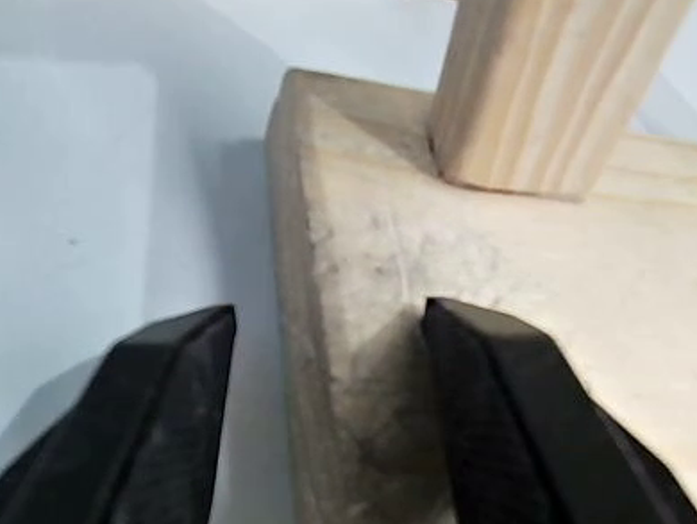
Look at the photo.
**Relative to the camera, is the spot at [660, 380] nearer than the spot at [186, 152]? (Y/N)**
Y

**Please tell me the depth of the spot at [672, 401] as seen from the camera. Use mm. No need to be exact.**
109 mm

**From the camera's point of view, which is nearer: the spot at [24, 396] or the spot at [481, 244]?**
the spot at [24, 396]

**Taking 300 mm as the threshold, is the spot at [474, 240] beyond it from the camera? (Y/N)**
N

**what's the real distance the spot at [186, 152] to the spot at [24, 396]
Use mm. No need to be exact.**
79 mm

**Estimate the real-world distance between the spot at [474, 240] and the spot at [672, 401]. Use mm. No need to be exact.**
49 mm

